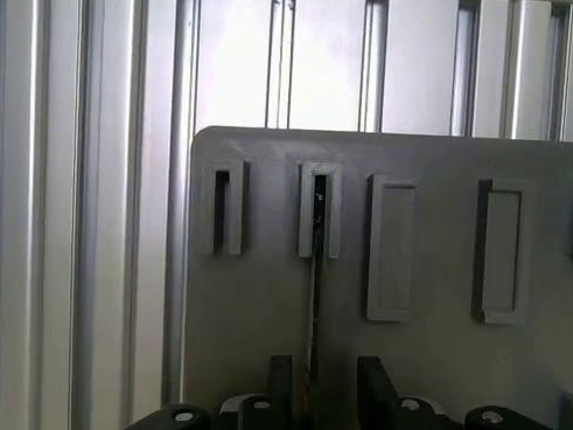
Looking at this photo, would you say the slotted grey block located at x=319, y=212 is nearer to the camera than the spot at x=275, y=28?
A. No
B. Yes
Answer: B. Yes
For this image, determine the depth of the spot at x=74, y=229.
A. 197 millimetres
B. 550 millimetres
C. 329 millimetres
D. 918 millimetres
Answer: A. 197 millimetres
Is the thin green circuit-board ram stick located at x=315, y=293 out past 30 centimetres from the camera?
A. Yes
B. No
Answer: B. No
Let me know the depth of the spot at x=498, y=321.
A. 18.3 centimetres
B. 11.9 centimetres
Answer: A. 18.3 centimetres
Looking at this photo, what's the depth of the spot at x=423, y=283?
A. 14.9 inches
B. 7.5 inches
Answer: B. 7.5 inches
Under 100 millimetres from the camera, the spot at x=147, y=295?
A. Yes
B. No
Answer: B. No
